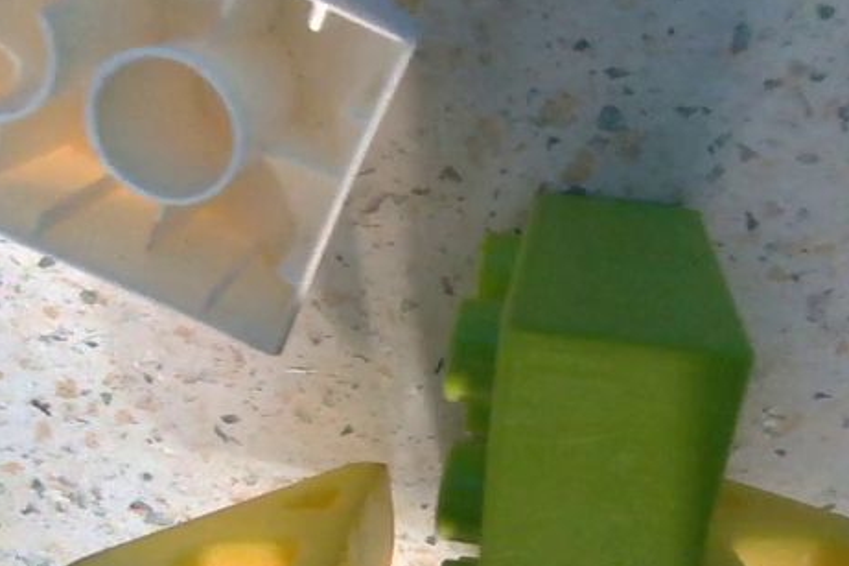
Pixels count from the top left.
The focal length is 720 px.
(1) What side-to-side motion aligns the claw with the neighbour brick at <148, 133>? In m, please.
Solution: 0.031 meters to the left
